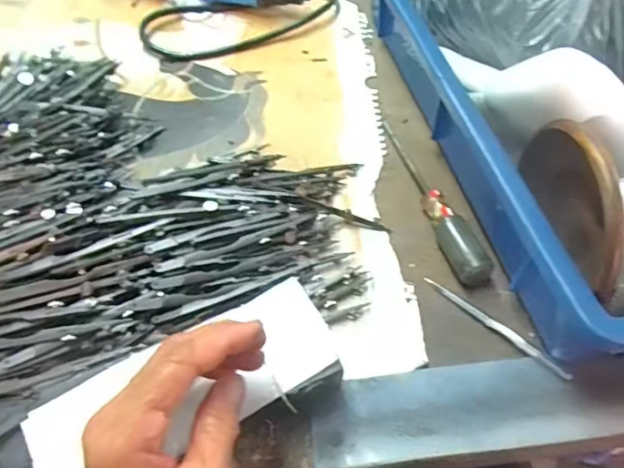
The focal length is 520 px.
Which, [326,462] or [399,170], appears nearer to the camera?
[326,462]

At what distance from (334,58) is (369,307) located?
0.261 meters

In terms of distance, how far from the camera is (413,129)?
449 millimetres

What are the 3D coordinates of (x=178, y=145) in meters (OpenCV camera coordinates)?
(-0.112, -0.074, 0.440)

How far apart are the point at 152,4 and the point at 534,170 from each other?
1.374ft

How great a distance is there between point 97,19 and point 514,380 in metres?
0.498

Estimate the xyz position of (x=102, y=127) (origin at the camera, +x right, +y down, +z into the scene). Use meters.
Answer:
(-0.167, -0.085, 0.421)

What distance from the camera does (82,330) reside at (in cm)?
32.2

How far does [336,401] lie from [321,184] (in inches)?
6.56

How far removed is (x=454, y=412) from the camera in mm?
312

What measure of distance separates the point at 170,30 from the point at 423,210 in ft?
1.029

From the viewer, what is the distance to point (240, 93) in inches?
18.77

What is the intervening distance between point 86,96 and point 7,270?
0.175 meters

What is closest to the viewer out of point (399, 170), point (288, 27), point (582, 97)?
point (582, 97)

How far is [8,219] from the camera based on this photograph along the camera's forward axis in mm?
336

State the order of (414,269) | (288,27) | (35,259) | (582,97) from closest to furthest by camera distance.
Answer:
(582,97) < (35,259) < (414,269) < (288,27)

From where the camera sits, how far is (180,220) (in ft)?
1.164

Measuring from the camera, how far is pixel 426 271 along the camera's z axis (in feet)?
1.228

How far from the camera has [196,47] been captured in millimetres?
510

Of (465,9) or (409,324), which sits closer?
(409,324)

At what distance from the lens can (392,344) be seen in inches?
13.37

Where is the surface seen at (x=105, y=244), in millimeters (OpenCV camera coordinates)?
(-132, 7, 337)

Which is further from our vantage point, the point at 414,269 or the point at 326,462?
the point at 414,269
